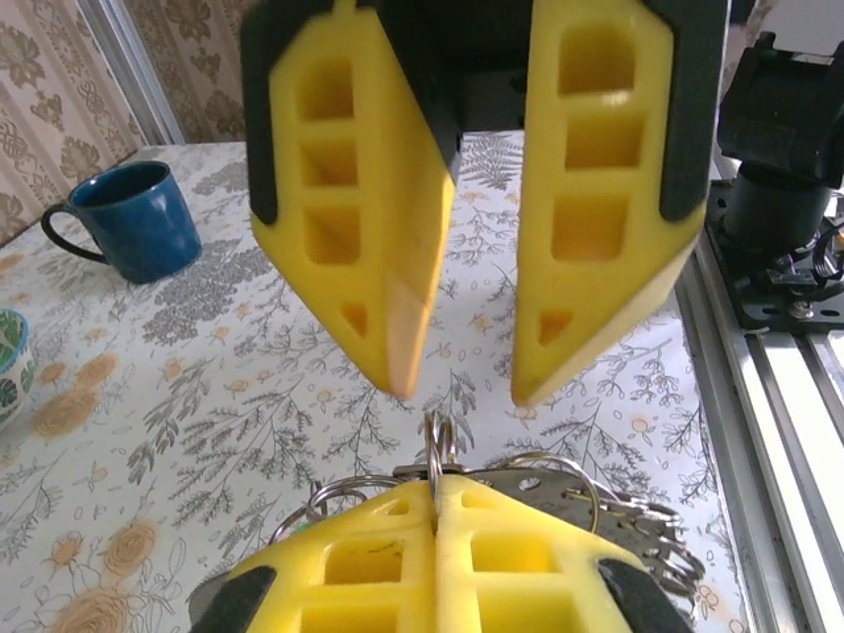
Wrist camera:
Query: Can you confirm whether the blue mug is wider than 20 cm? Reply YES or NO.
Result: NO
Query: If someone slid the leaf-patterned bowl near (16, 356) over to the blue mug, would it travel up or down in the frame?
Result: up
